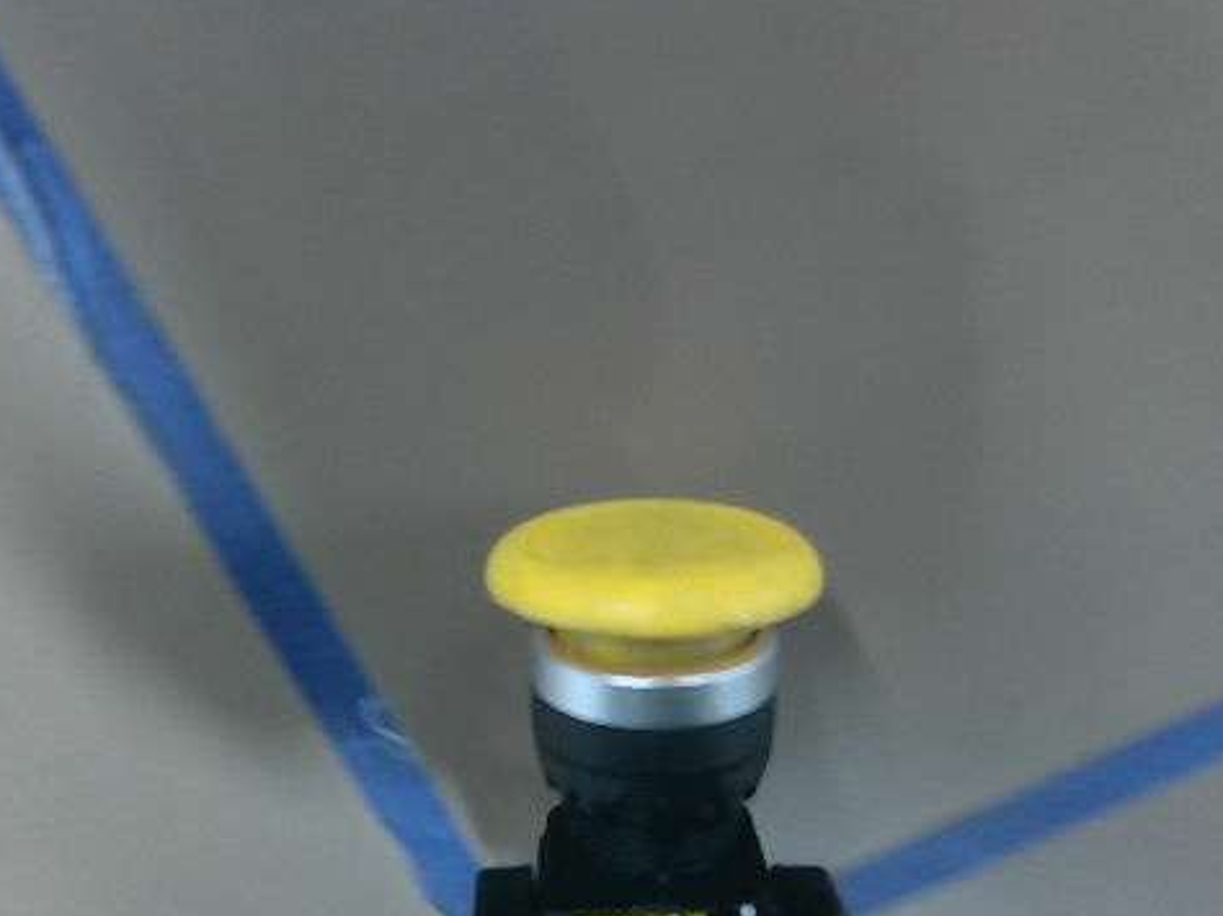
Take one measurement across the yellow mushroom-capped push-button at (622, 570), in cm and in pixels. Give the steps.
Real size ≈ 4.1 cm
Endpoints: (486, 570), (821, 570)
Apparent size = 821 − 486 = 335 px
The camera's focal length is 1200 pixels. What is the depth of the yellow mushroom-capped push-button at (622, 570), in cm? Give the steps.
Depth = focal length × real size / apparent size = 1200 × 4.1 / 335 = 14.7 cm
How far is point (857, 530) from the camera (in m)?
0.191
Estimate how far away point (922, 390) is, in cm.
18.4
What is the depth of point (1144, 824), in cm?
20.9
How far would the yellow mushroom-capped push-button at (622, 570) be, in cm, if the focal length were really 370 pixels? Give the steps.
Depth = focal length × real size / apparent size = 370 × 4.1 / 335 = 4.5 cm
